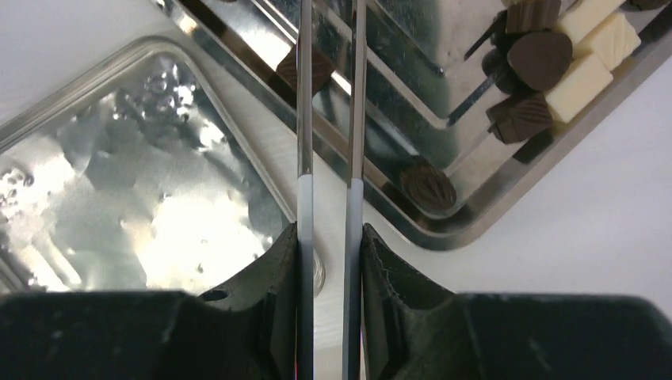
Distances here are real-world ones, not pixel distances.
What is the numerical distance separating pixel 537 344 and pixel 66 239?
0.872ft

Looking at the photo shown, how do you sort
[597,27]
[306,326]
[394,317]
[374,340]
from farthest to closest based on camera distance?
[597,27], [306,326], [374,340], [394,317]

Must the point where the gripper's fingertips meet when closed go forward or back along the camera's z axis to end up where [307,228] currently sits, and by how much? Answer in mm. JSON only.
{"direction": "back", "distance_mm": 26}

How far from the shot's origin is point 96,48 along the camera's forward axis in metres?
0.197

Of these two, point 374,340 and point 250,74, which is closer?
point 374,340

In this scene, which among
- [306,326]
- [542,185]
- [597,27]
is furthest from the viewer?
[542,185]

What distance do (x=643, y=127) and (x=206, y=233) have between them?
29.1 cm

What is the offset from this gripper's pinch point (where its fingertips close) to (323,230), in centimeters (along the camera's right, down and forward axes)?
(-0.5, 0.9, 7.5)

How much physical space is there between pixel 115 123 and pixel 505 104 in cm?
23.5

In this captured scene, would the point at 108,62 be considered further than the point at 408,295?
Yes

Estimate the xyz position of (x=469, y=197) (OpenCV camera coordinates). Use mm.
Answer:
(89, 4, 224)

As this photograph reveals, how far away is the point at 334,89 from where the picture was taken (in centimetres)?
20.6

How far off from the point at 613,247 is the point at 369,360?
233 mm

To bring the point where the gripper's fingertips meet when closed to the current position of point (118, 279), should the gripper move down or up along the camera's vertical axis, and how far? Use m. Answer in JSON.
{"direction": "down", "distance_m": 0.042}

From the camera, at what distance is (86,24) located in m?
0.194

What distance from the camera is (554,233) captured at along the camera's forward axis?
233mm

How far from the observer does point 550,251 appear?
23.6cm

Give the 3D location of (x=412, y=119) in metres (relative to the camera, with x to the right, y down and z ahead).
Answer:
(0.048, -0.044, 0.212)

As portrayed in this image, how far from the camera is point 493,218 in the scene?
218mm

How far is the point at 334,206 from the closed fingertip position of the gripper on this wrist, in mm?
73

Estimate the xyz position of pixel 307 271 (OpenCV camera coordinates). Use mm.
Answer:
(-9, 27, 117)

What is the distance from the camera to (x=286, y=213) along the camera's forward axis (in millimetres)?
220

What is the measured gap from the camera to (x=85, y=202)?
0.696 ft

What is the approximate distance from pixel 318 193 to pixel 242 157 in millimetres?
52

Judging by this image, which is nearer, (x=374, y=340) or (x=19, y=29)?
(x=374, y=340)

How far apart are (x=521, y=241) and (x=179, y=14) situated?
25.6 centimetres

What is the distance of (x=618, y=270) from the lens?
0.791ft
